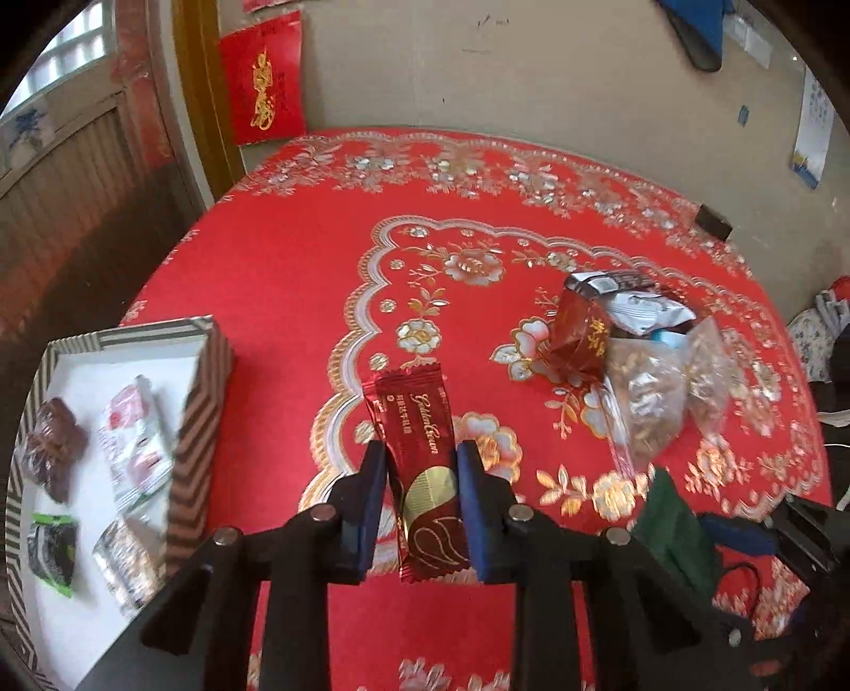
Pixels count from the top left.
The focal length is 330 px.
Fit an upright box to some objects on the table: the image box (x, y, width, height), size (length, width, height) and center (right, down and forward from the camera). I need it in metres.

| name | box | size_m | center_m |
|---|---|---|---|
| clear plastic snack bag | [603, 339, 84, 137] | [0.079, 0.048, 0.041] | [0.134, 0.030, 0.163] |

